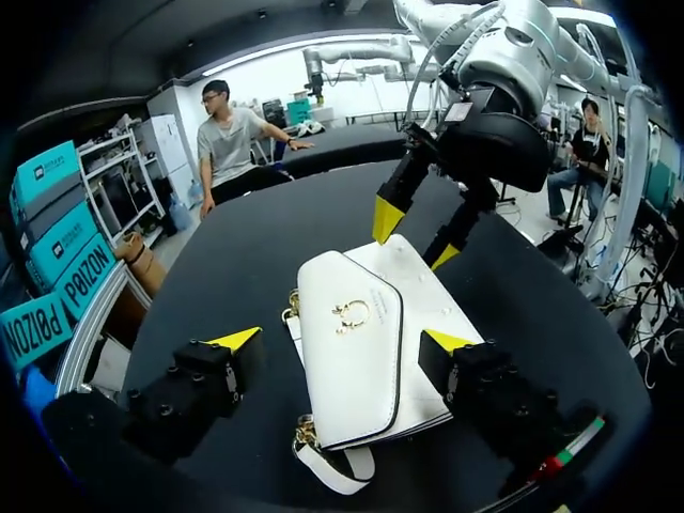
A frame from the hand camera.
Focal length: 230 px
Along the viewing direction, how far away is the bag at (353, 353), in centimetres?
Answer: 15.4 cm
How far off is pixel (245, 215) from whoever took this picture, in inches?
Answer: 21.6 in
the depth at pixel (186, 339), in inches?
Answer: 9.8 in
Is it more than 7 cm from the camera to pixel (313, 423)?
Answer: yes
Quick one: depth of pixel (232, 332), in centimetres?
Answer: 25.2 cm
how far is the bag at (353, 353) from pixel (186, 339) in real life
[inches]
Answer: 9.9 in
